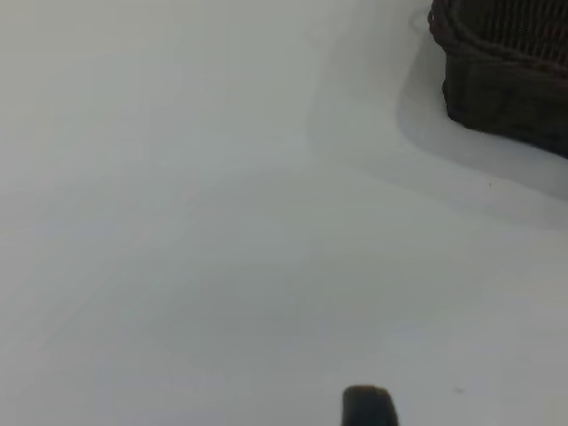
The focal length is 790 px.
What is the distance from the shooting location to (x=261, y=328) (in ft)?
1.658

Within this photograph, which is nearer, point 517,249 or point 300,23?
point 517,249

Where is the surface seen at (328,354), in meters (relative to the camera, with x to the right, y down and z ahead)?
(0.028, 0.090, 0.496)

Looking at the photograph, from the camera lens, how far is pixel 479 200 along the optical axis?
0.546 meters

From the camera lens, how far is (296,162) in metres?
0.565

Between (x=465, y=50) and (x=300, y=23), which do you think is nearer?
(x=465, y=50)

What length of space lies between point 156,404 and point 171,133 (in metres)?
0.200

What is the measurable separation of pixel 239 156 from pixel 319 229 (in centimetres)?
8.1

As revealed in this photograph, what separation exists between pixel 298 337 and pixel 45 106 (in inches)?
10.17

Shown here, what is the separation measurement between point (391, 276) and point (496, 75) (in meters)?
0.142

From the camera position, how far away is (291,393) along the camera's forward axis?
485 mm

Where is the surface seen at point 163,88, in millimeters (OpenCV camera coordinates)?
(-90, -93, 597)

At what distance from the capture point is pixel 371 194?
1.808 feet

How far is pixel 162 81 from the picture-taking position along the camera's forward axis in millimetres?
600

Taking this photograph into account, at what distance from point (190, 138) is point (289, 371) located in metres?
0.189

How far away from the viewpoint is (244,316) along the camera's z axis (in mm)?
510

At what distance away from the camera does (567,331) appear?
1.642ft

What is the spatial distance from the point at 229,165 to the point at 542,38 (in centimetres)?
24.4

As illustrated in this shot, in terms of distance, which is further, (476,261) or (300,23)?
(300,23)

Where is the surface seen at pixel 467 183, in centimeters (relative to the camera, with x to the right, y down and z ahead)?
(12.8, -2.0, 55.3)

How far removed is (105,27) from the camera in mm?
626
